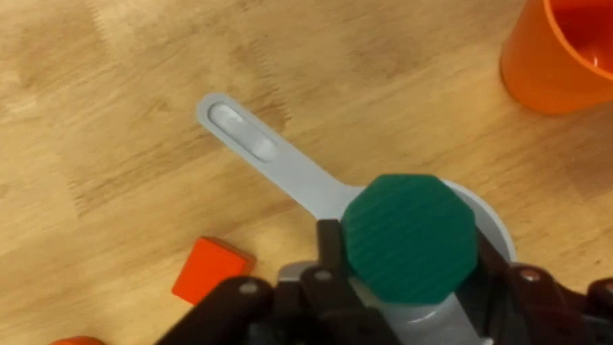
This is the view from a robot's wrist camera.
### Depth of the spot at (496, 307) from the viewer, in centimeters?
Close to 13.0 cm.

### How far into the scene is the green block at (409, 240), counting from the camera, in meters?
Looks like 0.147 m.

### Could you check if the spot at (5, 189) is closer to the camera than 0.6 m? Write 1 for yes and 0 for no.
1

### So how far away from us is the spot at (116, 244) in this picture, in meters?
It's roughly 0.284 m from the lens.

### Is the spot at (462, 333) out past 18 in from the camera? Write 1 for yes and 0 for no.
0

